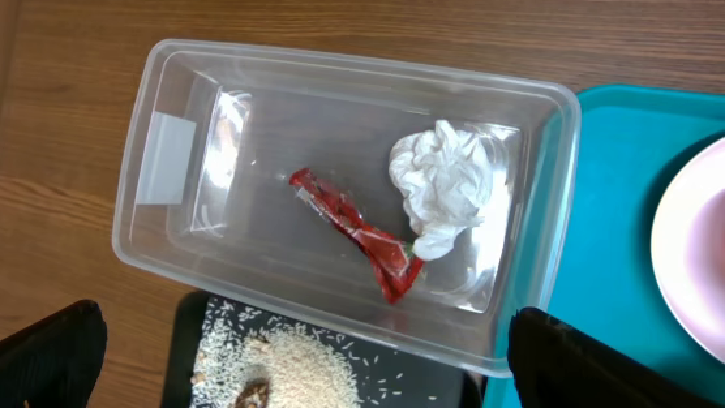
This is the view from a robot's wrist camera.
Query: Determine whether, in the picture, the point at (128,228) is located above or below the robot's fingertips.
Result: Above.
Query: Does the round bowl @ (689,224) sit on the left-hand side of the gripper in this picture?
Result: No.
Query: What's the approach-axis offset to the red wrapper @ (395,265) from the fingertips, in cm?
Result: 21.6cm.
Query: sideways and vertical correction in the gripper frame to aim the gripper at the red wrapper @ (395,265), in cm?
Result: Right 7.3cm; down 15.3cm.
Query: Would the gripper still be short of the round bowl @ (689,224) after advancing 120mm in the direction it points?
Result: Yes.
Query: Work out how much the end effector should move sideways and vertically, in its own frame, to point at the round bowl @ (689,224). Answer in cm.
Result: Right 27.6cm; down 9.4cm.
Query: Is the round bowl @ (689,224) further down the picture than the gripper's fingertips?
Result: No.
